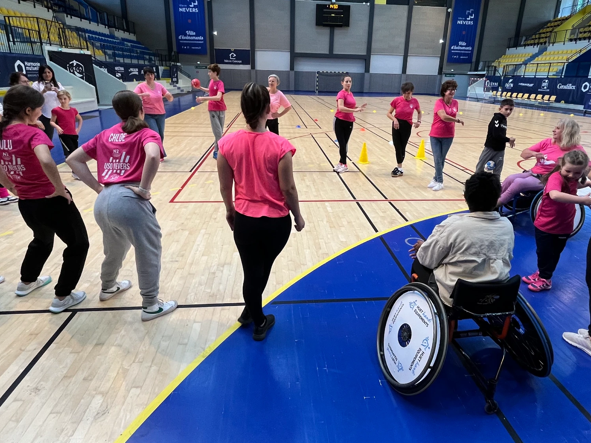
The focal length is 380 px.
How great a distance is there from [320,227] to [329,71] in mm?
28292

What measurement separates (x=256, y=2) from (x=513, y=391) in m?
30.8

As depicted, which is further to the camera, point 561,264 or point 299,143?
point 299,143

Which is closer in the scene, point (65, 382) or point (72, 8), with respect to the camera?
point (65, 382)

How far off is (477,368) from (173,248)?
3074 millimetres

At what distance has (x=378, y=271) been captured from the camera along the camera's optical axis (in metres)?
3.65

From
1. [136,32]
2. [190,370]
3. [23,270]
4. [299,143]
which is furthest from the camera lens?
[136,32]

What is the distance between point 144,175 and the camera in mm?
2388

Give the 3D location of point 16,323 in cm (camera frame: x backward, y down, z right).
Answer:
(-287, 76, -208)

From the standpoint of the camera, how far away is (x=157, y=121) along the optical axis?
7.22 metres

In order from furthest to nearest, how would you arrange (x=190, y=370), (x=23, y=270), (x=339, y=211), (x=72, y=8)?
(x=72, y=8) > (x=339, y=211) > (x=23, y=270) > (x=190, y=370)

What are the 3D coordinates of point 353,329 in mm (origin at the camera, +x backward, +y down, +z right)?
(-2821, 799, 431)

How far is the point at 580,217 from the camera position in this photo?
4.39 metres

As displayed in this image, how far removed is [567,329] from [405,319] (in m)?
1.57

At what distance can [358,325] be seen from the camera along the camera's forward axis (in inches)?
113

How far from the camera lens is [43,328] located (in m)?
2.83

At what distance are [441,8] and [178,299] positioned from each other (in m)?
32.9

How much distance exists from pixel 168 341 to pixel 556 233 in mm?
3197

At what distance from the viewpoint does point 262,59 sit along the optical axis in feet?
96.3

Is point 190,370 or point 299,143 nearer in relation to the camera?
point 190,370

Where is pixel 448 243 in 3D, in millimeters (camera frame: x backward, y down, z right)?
(-2105, 122, 851)

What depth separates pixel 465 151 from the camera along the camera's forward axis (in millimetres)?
9474

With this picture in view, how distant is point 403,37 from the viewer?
29341mm
